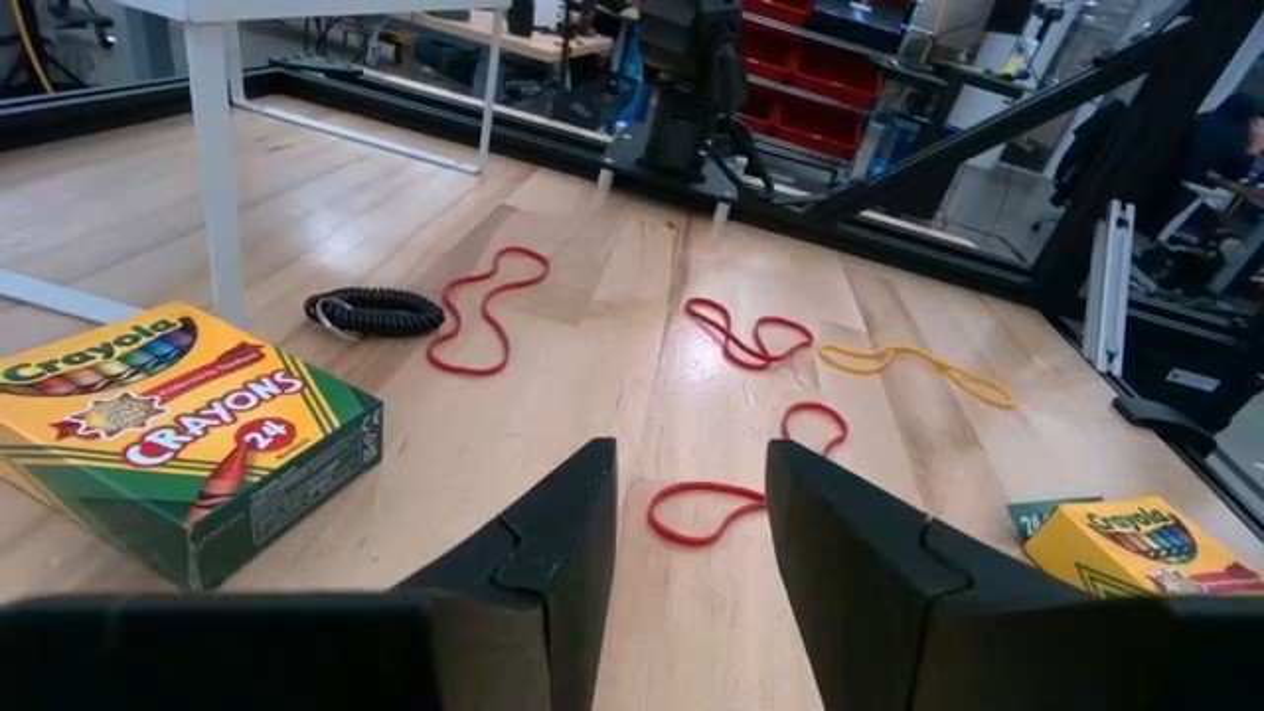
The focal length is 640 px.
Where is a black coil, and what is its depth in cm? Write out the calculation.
Pixel: (366, 313)
Opposite edges: (307, 313), (443, 313)
Span in the image = 443 - 307 = 136 px
True span ≈ 5.9 cm
Distance from the camera = focal length × true span / span in the image = 640 × 5.9 / 136 = 27.8 cm
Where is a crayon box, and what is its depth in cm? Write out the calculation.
Pixel: (1116, 546)
Opposite edges: (1026, 550), (1221, 545)
Span in the image = √((1221 - 1026)² + (550 - 545)²) = 195 px
True span ≈ 8.1 cm
Distance from the camera = focal length × true span / span in the image = 640 × 8.1 / 195 = 26.6 cm
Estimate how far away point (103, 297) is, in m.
0.273
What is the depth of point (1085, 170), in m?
0.535
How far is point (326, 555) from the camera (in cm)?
19.3
